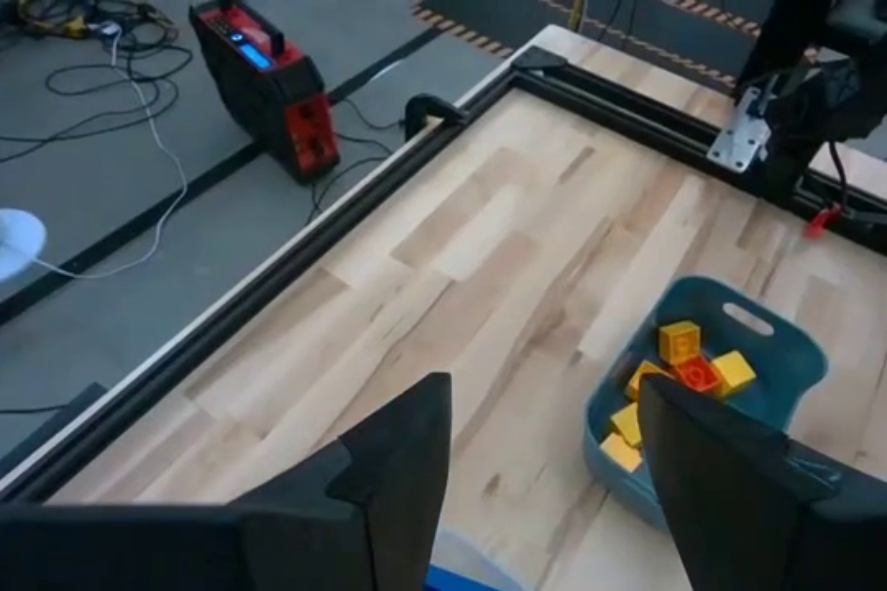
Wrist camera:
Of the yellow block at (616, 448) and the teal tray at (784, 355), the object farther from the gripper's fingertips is the teal tray.
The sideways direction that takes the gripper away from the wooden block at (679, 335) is left.
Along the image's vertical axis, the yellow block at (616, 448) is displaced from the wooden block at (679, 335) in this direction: down.
